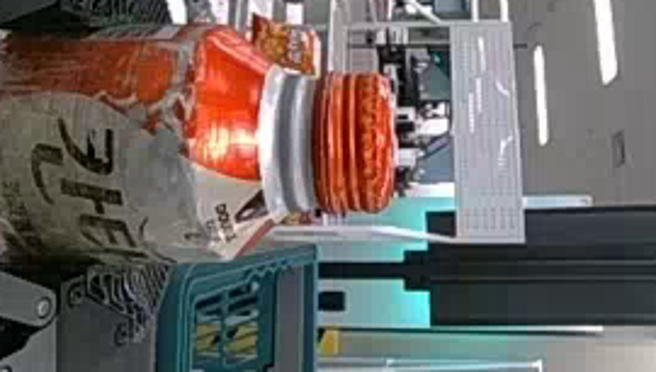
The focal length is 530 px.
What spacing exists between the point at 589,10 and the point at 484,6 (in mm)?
2948

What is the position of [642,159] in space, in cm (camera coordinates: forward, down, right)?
(344.5, -18.0, 215.3)

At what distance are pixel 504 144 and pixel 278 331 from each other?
117.7 centimetres

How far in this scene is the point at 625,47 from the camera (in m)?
3.720

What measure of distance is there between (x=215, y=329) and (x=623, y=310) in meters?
1.326

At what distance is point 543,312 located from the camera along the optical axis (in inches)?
58.87

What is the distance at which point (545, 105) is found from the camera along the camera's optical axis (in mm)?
5675

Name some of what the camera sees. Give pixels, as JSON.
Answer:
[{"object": "orange-capped bottle", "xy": [234, 117]}]

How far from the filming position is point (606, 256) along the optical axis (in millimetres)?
1413

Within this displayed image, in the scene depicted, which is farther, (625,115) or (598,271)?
(625,115)

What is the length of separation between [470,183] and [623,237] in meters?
0.456

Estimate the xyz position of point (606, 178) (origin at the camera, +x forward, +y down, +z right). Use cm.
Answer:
(406.5, -5.6, 222.7)

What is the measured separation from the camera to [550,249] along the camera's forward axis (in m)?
1.459

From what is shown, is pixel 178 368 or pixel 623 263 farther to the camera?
pixel 623 263

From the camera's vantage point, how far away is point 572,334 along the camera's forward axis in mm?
2119

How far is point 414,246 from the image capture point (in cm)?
221.5

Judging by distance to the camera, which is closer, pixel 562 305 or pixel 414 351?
pixel 562 305

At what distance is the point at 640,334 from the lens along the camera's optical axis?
215.2 centimetres
